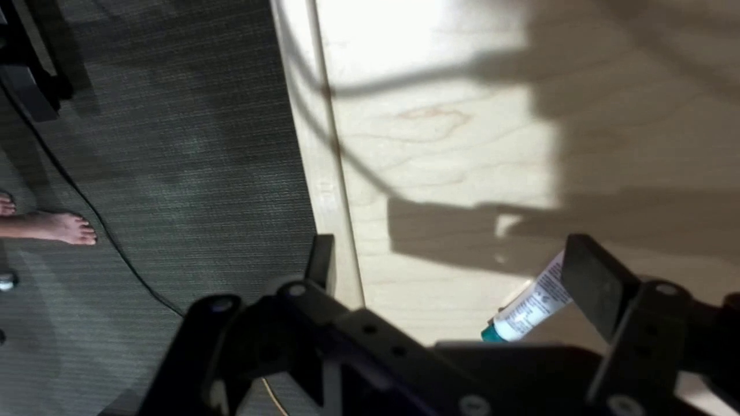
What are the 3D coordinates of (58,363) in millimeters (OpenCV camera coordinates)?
(-1237, 610, 1671)

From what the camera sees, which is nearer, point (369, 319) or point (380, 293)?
point (369, 319)

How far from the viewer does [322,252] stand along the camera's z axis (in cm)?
13.9

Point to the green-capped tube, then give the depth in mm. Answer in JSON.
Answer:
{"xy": [533, 305], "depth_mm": 199}

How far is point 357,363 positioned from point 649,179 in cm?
15.3

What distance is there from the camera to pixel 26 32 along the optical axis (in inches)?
41.52

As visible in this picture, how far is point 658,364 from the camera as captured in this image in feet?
0.268

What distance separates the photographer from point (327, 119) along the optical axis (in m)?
0.197

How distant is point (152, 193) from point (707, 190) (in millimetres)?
1272

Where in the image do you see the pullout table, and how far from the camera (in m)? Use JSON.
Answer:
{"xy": [439, 164], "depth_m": 0.195}

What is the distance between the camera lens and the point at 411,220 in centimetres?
21.0

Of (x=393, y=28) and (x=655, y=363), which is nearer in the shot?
(x=655, y=363)

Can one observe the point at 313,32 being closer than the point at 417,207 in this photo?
Yes

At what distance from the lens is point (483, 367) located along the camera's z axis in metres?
0.089

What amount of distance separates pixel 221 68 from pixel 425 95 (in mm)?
928

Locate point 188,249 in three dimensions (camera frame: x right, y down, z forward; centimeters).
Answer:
(-54.3, 11.9, 125.1)

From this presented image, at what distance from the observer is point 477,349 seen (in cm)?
9.6

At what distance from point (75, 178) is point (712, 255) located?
57.93 inches

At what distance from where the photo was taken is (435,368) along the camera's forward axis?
78mm
